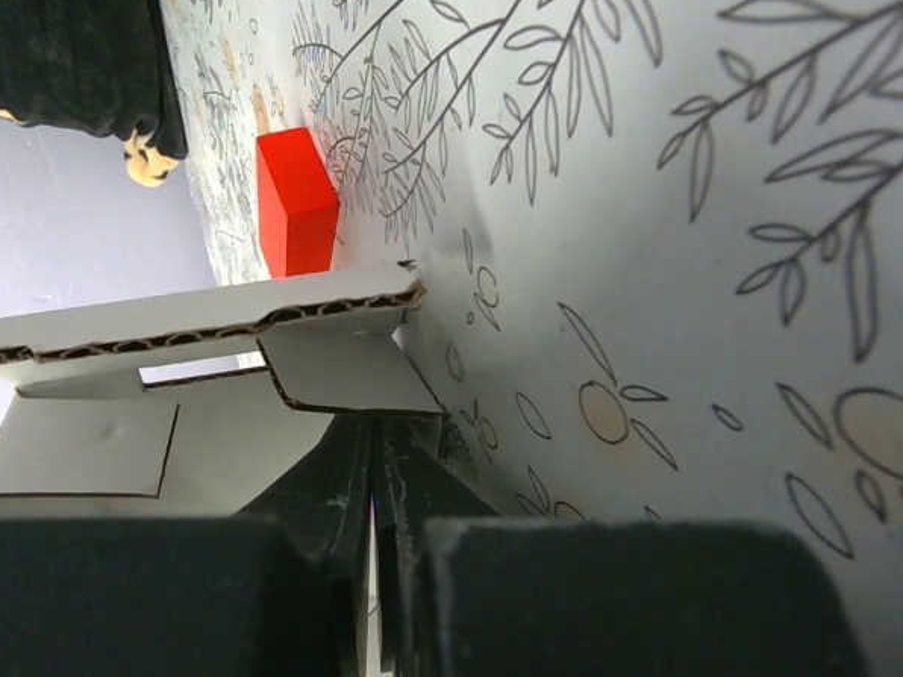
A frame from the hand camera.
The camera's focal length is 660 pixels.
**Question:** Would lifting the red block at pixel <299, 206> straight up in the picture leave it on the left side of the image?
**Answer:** yes

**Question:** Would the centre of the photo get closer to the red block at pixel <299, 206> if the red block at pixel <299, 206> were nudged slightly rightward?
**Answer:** yes

